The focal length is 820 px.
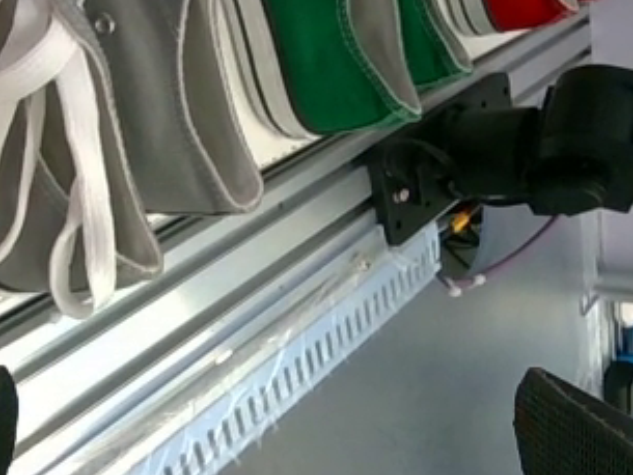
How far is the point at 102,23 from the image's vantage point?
11.80 inches

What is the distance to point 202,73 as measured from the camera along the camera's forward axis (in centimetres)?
31.4

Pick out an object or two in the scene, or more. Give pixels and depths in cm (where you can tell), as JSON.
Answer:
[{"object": "grey shoes", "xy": [11, 32], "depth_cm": 24.2}, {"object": "slotted cable duct", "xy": [218, 426]}]

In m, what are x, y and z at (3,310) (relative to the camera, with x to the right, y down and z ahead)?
(-0.126, 0.029, 0.321)

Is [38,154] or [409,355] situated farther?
[409,355]

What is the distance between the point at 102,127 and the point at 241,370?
0.204 meters

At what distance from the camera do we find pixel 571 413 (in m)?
0.117

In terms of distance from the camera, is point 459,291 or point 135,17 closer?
point 135,17

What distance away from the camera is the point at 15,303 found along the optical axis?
326 mm

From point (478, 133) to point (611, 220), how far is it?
381mm

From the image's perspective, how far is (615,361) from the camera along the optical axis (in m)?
0.969

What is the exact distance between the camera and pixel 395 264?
0.560 metres

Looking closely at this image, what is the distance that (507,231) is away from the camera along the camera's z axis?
0.701 metres

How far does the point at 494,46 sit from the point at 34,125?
0.477 metres

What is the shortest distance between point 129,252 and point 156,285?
108mm

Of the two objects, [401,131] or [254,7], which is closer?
[254,7]

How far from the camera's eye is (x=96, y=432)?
363mm

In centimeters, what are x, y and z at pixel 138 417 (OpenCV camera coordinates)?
(-8.5, 8.6, 38.2)
